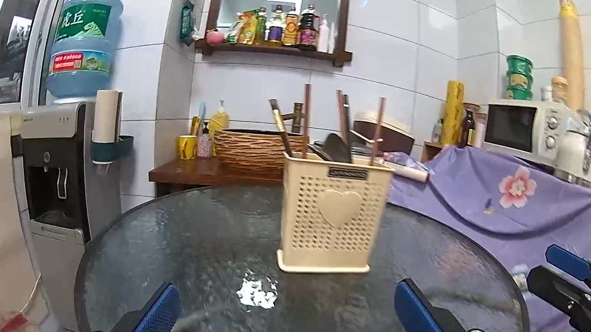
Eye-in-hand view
Query: Which side is the beige plastic utensil holder at pixel (333, 204) on compared to the purple floral cloth at pixel (509, 206) in the image, right or left?
Result: left
Query: Considering the gripper fingers open to 3.7 in, is the beige plastic utensil holder at pixel (333, 204) narrow enough to fit between them? True or false?
Result: false
Query: Look at the purple floral cloth at pixel (509, 206). Is the beige plastic utensil holder at pixel (333, 204) farther from the camera than that, or closer?
Result: closer
